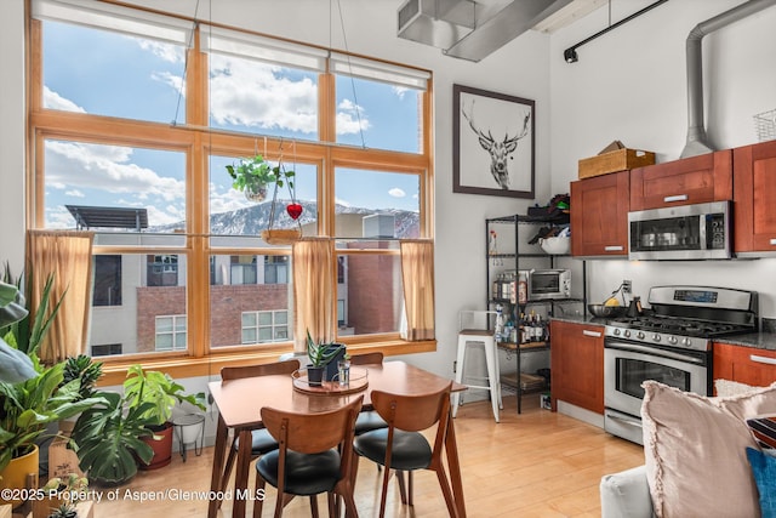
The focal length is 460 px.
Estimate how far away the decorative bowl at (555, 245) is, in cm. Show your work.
Endpoints: (540, 245), (570, 245)
Actual size ≈ 28.7 cm
Size in the image = 570 - 540 = 30 px
Distance from the camera = focal length * actual size / size in the image = 460 * 28.7 / 30 = 440.1 cm
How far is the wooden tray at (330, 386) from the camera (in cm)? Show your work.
Endpoints: (292, 383), (368, 380)
Actual size ≈ 38.2 cm
Size in the image = sqrt((368 - 292)^2 + (383 - 380)^2) = 76 px
Distance from the camera = focal length * actual size / size in the image = 460 * 38.2 / 76 = 231.2 cm
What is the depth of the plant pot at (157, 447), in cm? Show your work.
Endpoints: (159, 426), (155, 469)
Actual size ≈ 28.7 cm
Size in the image = sqrt((159 - 155)^2 + (469 - 426)^2) = 43 px
Distance from the camera = focal length * actual size / size in the image = 460 * 28.7 / 43 = 307.0 cm
